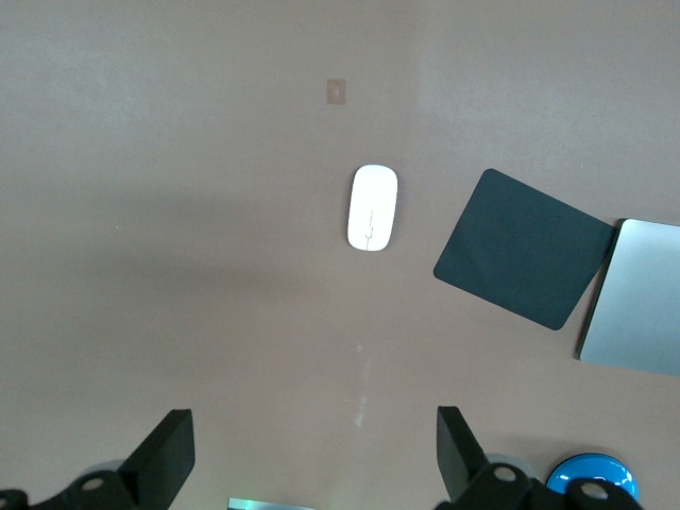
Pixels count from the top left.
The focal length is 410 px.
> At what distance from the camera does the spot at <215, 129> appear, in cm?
52.7
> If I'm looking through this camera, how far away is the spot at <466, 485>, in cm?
11.3
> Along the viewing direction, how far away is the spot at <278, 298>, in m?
0.584
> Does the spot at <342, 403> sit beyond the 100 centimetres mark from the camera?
No.
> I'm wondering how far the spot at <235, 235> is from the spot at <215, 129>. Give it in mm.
140
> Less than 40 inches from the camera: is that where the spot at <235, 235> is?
Yes.
